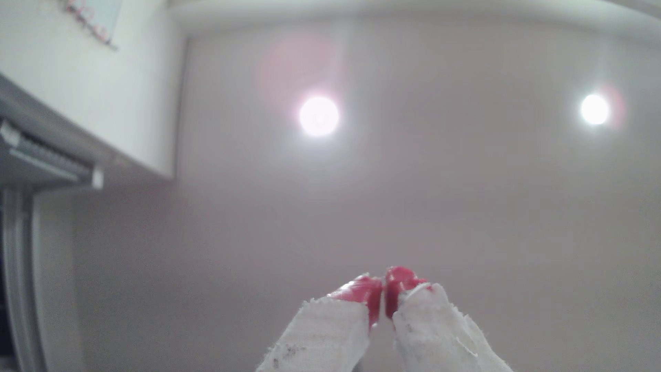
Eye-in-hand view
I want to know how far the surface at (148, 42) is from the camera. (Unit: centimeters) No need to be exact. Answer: Somewhere near 106cm.
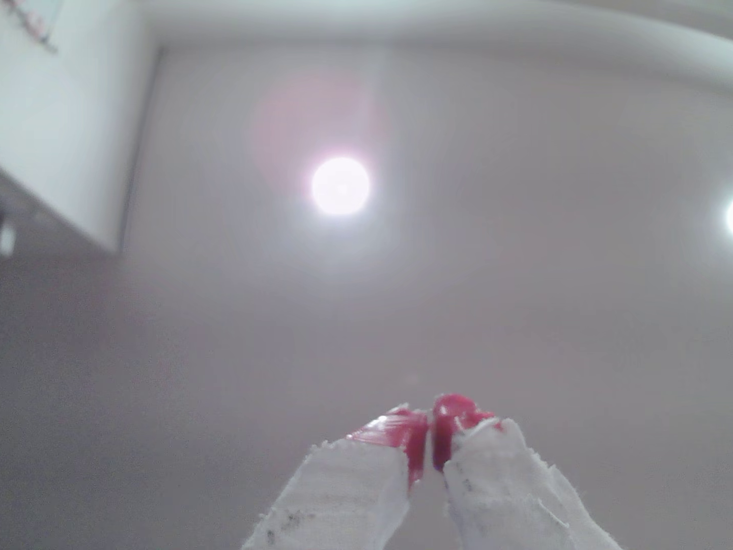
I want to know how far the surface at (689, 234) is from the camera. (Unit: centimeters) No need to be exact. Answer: Somewhere near 123cm.
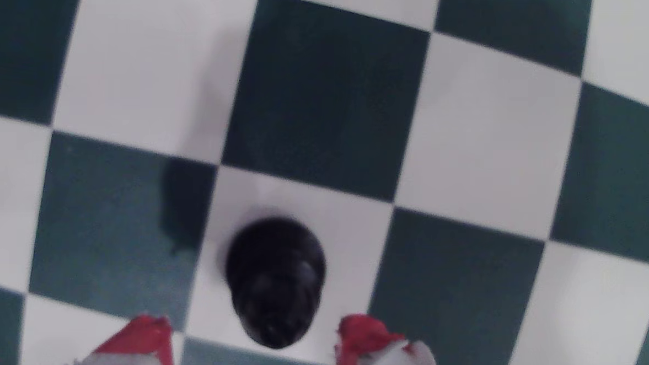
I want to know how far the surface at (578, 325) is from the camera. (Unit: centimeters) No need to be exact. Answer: Somewhere near 15cm.
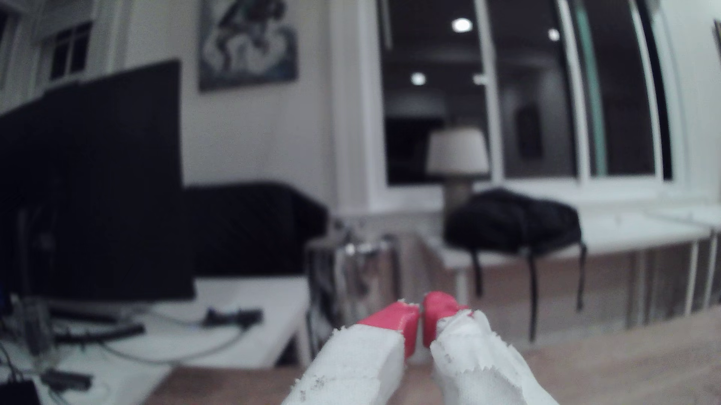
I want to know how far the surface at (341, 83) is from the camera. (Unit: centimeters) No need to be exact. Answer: Somewhere near 76cm.
